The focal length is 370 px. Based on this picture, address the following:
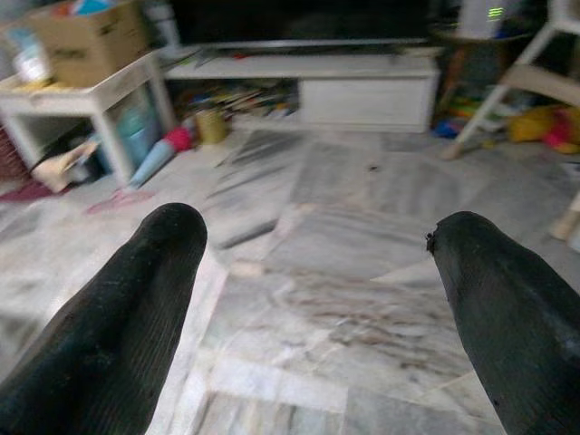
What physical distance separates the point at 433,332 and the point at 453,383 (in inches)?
4.81

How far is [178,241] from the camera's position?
0.283ft

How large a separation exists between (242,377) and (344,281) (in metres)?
0.367

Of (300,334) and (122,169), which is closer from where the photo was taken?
(300,334)

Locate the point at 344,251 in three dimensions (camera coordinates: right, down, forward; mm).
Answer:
(162, 115, 1105)

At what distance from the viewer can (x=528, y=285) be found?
6.8 centimetres

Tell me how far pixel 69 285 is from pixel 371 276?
35.18 inches

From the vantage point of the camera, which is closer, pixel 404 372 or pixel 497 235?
pixel 497 235

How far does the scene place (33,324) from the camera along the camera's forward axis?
3.248ft

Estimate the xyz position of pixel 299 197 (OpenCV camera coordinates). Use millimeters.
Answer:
(31, -58, 1331)

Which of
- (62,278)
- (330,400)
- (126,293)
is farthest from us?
(62,278)

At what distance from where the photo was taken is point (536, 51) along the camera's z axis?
118.9cm

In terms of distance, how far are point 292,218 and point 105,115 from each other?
0.783 m

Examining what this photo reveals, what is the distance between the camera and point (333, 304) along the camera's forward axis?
38.06 inches

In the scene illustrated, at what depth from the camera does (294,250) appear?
3.708ft

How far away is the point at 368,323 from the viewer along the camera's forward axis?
91.3cm

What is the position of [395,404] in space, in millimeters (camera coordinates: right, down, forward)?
(220, 403, 769)

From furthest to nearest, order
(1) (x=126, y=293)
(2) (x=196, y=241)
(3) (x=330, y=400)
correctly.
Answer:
(3) (x=330, y=400) > (2) (x=196, y=241) > (1) (x=126, y=293)

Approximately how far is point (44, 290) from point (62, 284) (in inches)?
1.98

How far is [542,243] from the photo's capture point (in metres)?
1.049

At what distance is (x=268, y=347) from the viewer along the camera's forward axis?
893 mm

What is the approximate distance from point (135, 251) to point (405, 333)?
0.911m

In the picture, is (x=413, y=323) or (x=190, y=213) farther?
(x=413, y=323)
